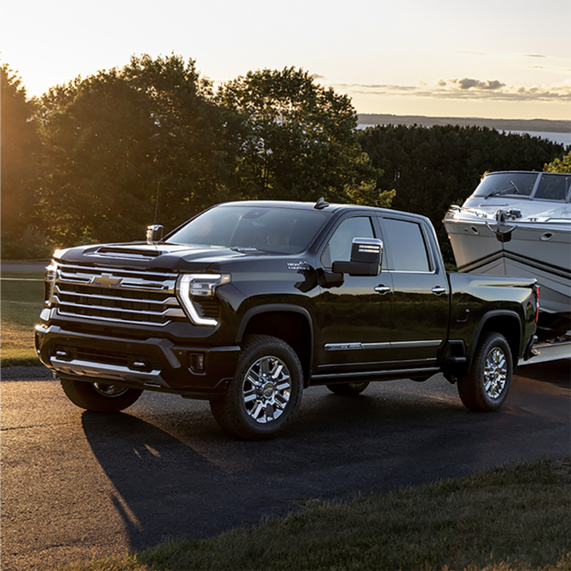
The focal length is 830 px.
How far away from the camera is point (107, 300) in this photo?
23.3 feet

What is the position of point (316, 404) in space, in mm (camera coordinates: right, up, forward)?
(375, -1433, 10000)

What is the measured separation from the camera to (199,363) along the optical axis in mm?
6820

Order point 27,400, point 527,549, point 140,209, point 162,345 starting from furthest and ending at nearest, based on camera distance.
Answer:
point 140,209 > point 27,400 > point 162,345 > point 527,549

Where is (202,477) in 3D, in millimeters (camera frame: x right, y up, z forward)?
(-620, -1438, 6219)

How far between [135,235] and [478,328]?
36976mm

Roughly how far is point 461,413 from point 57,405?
4.70 m

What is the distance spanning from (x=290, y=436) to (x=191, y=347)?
1.66 m

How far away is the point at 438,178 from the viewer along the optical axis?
7456cm

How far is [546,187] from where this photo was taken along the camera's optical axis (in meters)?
16.0

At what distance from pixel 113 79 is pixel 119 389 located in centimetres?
4184

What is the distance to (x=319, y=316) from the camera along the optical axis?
7.73m

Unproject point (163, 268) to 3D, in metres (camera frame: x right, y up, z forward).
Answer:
(-1.02, 0.14, 6.91)

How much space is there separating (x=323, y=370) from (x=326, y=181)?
43.4 metres

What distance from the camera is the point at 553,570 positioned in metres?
4.17

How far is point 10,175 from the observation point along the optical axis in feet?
177

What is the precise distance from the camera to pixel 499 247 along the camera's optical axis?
14.8 meters

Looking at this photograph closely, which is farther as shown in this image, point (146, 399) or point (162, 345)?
point (146, 399)

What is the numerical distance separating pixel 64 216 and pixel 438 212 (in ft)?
121

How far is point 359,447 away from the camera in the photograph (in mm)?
7715

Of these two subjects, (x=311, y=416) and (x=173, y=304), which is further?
(x=311, y=416)

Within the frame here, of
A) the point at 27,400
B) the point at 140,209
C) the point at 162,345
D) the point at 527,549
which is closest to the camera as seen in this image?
the point at 527,549

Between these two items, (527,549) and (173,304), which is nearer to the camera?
(527,549)
